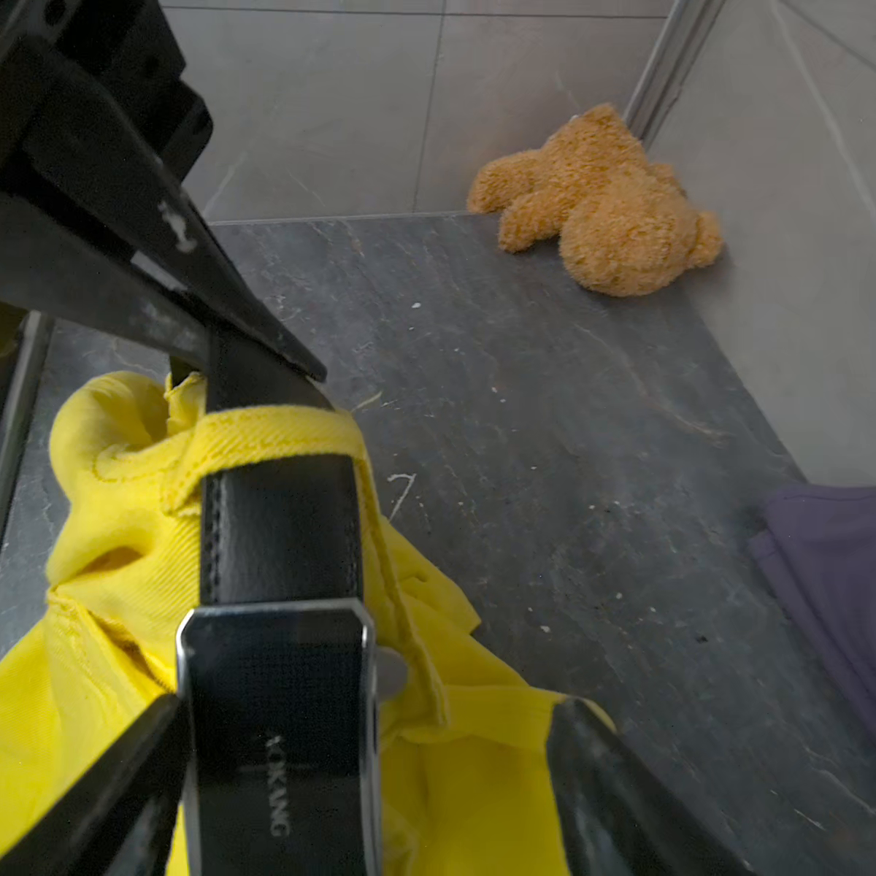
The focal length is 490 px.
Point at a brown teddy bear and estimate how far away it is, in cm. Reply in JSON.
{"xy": [585, 190], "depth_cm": 52.6}
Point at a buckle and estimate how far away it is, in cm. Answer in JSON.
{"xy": [279, 695], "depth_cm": 9.8}
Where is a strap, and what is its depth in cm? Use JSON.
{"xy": [279, 549], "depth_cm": 10.5}
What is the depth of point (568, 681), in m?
0.355
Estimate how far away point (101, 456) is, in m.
0.143
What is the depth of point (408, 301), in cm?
54.7
